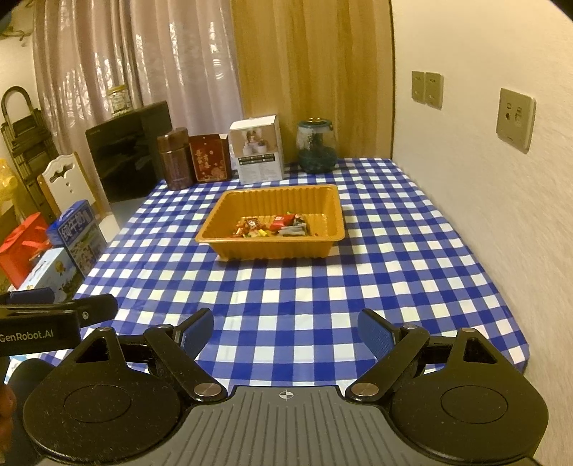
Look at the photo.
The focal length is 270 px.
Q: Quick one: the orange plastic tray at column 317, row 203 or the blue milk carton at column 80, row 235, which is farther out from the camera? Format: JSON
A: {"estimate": "blue milk carton"}
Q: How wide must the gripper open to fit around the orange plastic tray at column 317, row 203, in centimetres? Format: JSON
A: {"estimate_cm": 27.2}
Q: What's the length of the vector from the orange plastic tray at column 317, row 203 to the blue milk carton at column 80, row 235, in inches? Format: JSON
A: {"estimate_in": 37.6}
